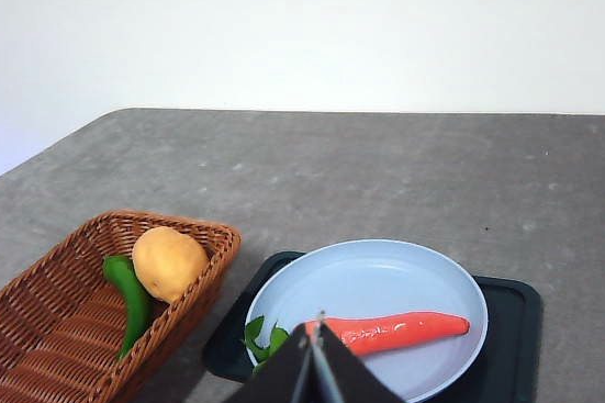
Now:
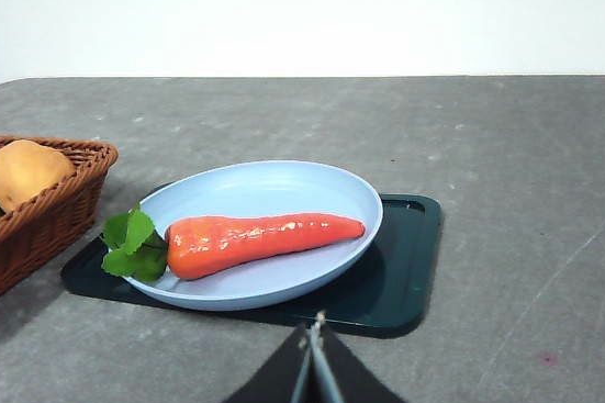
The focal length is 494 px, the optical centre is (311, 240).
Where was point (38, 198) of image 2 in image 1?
[186, 294]
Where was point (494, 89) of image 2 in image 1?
[587, 135]
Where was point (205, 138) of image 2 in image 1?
[303, 193]
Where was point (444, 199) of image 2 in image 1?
[541, 282]
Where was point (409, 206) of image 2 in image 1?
[508, 293]
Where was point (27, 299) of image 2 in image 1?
[177, 378]
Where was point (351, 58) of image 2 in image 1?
[437, 95]
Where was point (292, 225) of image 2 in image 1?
[404, 326]
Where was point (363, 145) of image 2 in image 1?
[456, 207]
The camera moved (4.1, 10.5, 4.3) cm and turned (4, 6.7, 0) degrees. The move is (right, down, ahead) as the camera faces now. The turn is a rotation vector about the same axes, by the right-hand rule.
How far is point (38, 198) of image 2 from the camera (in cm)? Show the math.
Same point in image 1: (186, 294)
Lens distortion: small
With the camera's turn undone = (186, 294) rotated by (-4, -6.7, 0) degrees = (121, 332)
Parallax in y = 332 - 198 = 134 px
Pixels from centre = 332 - 240 = 92 px
Depth = (focal length · move down - pixels from centre · move ahead) / parallax = (494 · 10.5 - 92 · 4.3) / 134 = (5187 - 395.6) / 134 = 4791.4 / 134 = 35.8 cm
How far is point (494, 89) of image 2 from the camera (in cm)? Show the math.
Same point in image 1: (587, 135)
Lens distortion: small
With the camera's turn undone = (587, 135) rotated by (-4, -6.7, 0) degrees = (513, 175)
Parallax in y = 175 - 89 = 86 px
Pixels from centre = 175 - 240 = -65 px
Depth = (focal length · move down - pixels from centre · move ahead) / parallax = (494 · 10.5 - (-65) · 4.3) / 86 = (5187 - (-279.5)) / 86 = 5466.5 / 86 = 63.6 cm
